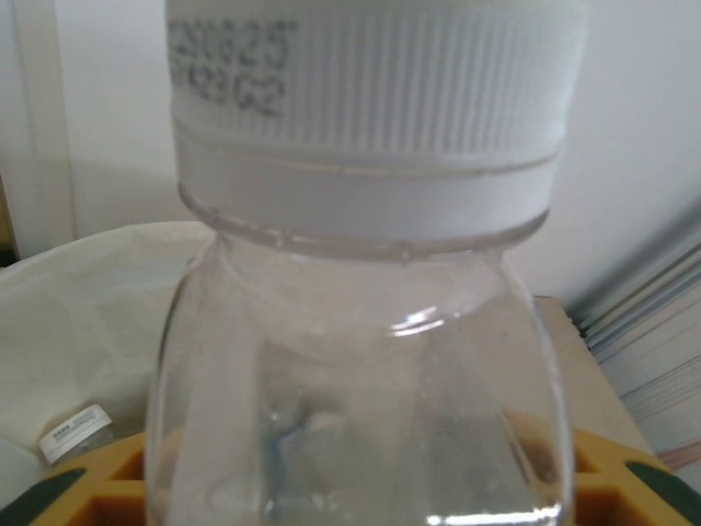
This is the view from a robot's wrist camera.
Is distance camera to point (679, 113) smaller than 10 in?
no
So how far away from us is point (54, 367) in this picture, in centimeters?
24.3 cm
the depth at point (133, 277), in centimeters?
24.8 cm
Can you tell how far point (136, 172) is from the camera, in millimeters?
469 mm
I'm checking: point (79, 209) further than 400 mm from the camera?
yes
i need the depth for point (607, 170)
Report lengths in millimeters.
614 mm
